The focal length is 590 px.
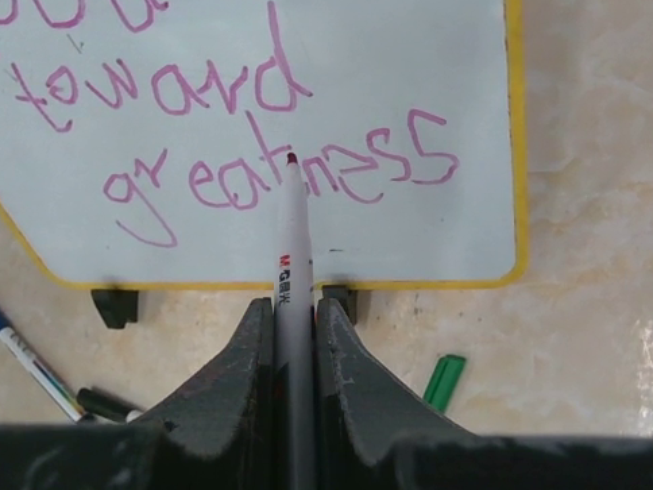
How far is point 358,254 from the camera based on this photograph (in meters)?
0.306

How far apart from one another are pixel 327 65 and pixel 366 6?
0.097 feet

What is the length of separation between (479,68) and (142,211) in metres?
0.193

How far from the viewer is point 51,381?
0.395 meters

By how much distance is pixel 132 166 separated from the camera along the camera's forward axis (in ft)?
0.973

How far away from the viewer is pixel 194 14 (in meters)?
0.232

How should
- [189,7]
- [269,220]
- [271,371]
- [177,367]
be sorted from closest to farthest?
1. [271,371]
2. [189,7]
3. [269,220]
4. [177,367]

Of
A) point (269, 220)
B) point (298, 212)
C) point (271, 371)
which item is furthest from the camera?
point (269, 220)

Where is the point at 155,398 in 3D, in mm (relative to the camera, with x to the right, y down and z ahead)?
(-111, 99, 377)

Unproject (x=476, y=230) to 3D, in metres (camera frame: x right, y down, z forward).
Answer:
(0.071, -0.007, 0.278)

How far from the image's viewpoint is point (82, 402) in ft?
1.260

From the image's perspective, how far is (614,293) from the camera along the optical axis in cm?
30.1

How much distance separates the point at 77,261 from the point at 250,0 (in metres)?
0.215

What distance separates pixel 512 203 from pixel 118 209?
208 mm

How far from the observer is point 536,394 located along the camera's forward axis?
0.308 metres

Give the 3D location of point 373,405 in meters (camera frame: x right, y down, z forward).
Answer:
(0.006, 0.022, 0.081)

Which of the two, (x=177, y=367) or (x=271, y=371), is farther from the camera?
(x=177, y=367)

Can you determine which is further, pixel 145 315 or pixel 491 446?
pixel 145 315

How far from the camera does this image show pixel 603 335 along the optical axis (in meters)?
0.301

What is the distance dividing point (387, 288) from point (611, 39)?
18.1 centimetres

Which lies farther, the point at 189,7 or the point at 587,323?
the point at 587,323

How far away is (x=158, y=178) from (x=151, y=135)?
1.06 inches

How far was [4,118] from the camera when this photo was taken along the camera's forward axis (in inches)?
11.56
